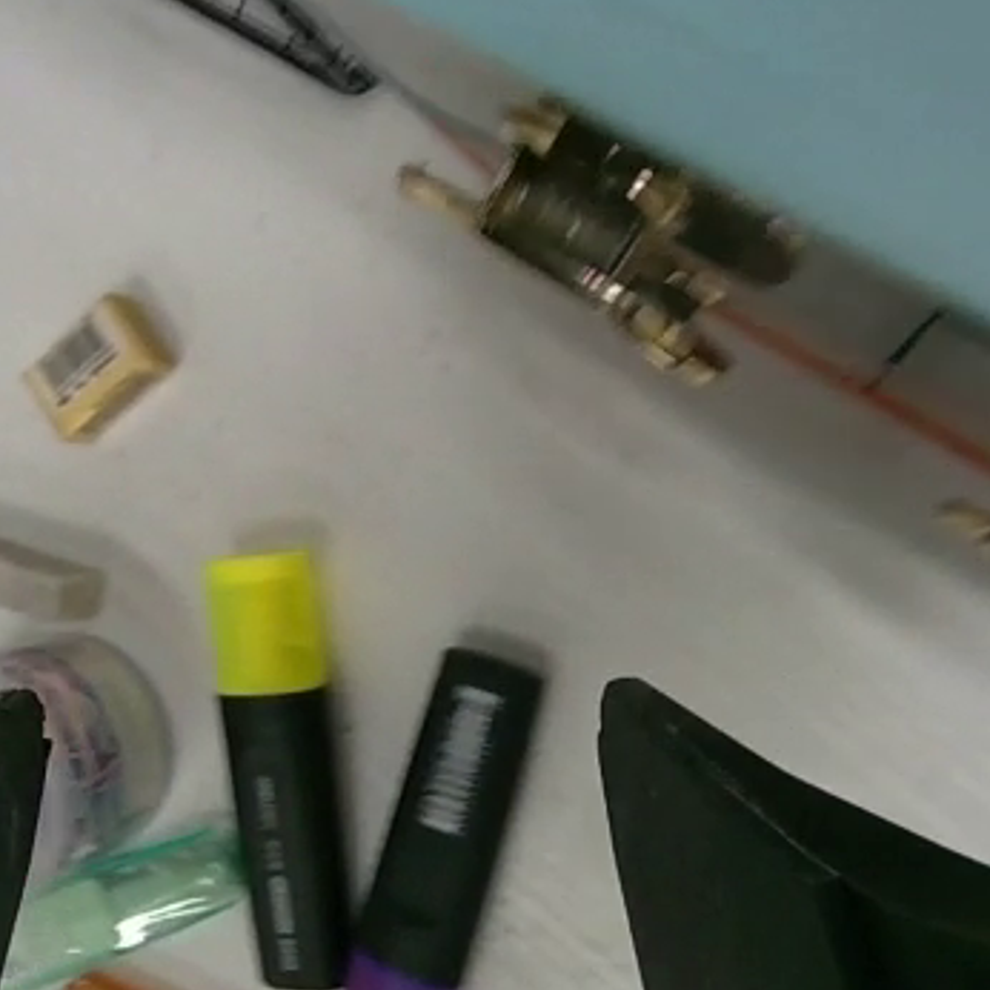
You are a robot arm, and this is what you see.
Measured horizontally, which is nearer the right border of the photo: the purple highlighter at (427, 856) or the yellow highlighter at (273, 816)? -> the purple highlighter
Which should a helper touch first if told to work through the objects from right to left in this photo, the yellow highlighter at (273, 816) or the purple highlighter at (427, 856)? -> the purple highlighter
